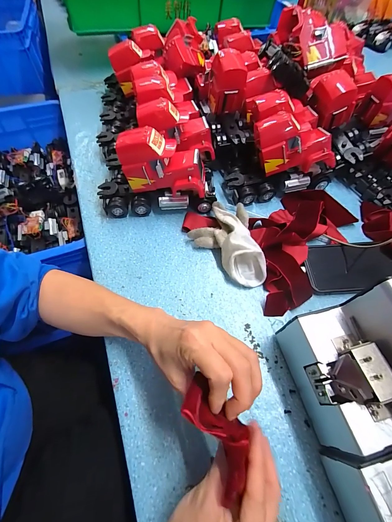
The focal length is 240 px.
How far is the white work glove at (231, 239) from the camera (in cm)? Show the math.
Edges: (194, 228), (259, 286)
Actual span: about 13.5 cm
Apparent span = sqrt((259 - 194)^2 + (286 - 228)^2) = 87 px
Depth = focal length * actual span / apparent span = 240 * 13.5 / 87 = 37.2 cm
